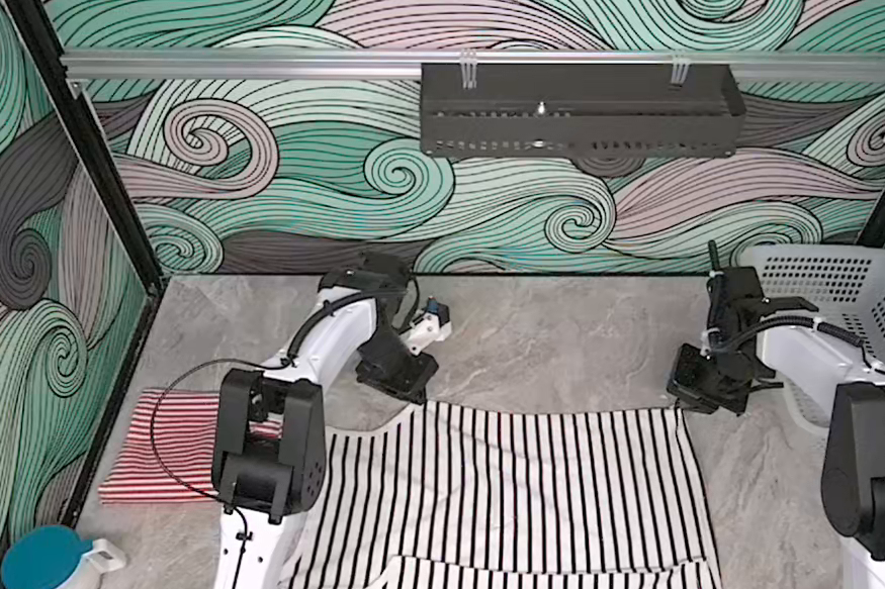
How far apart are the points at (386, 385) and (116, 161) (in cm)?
54.0
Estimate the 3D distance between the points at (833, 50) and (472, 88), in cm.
47.8
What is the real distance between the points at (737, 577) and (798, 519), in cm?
12.3
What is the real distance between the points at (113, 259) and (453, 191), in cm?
54.7
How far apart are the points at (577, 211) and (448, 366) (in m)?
0.33
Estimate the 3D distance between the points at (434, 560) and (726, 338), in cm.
44.0
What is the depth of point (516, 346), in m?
1.14
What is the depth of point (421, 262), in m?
1.25
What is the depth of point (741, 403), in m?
0.94
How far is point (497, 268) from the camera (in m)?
1.28
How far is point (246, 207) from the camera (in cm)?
115.4
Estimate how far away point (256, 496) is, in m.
0.68
